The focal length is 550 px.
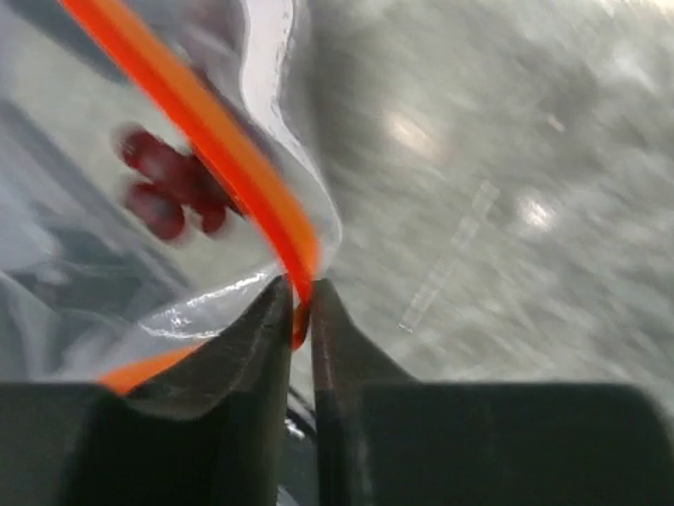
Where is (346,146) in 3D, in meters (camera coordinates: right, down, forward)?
(0.006, -0.066, 0.338)

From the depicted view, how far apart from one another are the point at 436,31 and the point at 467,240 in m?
0.11

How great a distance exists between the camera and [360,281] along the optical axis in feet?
1.17

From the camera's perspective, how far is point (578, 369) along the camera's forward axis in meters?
0.29

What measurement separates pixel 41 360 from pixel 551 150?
39.8cm

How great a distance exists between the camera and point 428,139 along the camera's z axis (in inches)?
12.03

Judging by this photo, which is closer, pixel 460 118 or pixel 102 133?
pixel 460 118

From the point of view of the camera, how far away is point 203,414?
0.06 metres

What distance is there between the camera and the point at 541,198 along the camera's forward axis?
27.7cm

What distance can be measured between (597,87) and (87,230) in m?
0.47

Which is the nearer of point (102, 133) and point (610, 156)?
point (610, 156)

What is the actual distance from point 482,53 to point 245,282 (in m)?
0.24

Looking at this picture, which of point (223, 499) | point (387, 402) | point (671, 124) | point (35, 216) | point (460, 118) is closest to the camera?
point (387, 402)

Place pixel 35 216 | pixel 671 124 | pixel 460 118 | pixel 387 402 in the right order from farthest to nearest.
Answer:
1. pixel 35 216
2. pixel 460 118
3. pixel 671 124
4. pixel 387 402

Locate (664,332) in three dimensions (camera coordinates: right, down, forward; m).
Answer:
(0.152, 0.037, 0.260)

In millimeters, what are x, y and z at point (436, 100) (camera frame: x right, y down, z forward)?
(54, -83, 297)

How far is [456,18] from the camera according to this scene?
0.918ft

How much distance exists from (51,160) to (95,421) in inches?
23.25

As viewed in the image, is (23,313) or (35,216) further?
(35,216)

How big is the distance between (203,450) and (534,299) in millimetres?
259

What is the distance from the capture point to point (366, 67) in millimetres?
317

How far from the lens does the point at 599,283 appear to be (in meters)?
0.27

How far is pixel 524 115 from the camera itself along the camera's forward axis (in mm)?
272
